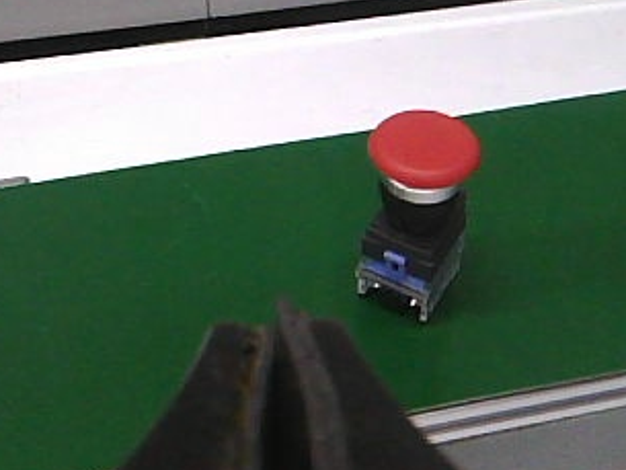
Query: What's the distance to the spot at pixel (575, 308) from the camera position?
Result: roughly 39.4 cm
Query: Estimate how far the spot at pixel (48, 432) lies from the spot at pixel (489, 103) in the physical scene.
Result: roughly 33.5 cm
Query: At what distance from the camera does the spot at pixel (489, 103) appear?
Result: roughly 58.5 cm
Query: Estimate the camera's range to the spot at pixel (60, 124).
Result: roughly 56.9 cm
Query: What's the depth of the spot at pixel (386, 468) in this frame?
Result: roughly 8.5 cm
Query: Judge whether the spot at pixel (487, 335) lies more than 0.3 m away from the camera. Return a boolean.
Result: true
